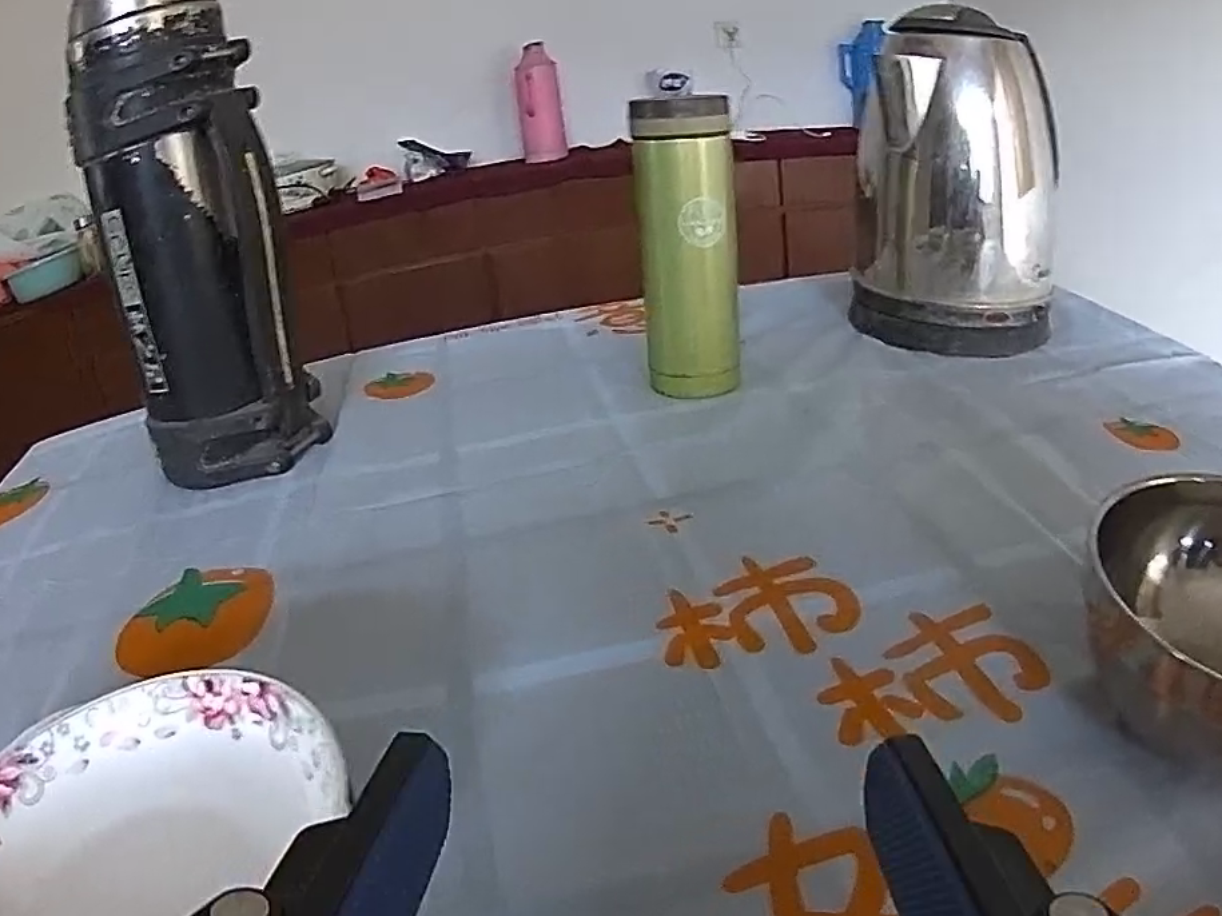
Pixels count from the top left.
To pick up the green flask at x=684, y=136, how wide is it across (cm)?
about 5.6 centimetres
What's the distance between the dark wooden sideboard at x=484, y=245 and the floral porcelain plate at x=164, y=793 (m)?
about 2.022 metres
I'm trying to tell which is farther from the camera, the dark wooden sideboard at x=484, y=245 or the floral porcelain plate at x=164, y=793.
the dark wooden sideboard
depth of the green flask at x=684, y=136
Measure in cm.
about 42.9 centimetres
